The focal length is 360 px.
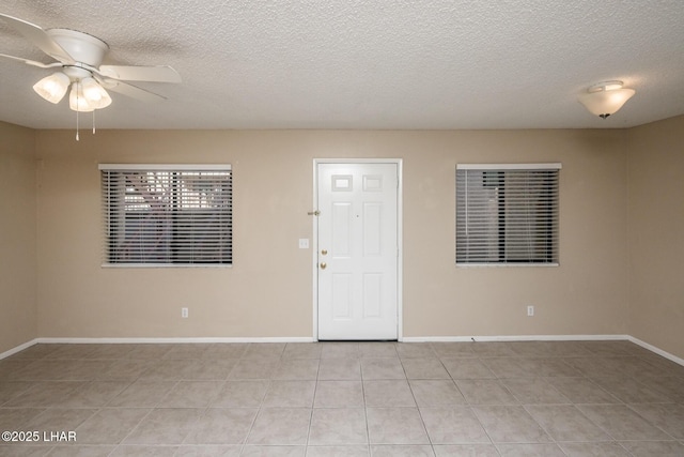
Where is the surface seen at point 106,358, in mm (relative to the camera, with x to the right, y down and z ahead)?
(-2385, 1309, 3689)

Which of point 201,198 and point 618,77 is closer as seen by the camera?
point 618,77

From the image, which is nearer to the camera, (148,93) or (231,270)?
(148,93)

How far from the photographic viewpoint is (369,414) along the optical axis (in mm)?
2635

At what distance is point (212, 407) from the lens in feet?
9.04

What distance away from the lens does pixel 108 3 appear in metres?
1.68

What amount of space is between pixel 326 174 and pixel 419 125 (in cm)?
115

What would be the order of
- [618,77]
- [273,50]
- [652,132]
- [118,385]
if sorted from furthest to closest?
[652,132], [118,385], [618,77], [273,50]

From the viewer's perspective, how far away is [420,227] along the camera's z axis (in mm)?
4133

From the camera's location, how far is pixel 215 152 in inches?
162

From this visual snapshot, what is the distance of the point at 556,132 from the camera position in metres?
4.12

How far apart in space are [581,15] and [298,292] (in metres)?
3.37

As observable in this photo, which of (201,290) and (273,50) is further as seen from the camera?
(201,290)

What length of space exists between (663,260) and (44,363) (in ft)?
20.5

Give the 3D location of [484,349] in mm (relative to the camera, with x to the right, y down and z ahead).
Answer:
(1527, 1292, 3900)

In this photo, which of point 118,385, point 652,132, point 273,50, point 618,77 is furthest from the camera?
point 652,132

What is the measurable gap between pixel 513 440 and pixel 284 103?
9.92ft

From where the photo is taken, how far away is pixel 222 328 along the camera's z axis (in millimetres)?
4121

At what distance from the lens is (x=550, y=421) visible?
2.54 meters

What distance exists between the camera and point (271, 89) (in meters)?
2.81

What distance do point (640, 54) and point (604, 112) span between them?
64 centimetres

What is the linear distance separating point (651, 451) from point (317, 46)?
314cm

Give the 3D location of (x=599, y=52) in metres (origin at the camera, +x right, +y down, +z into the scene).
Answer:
(1.54, -1.05, 2.19)
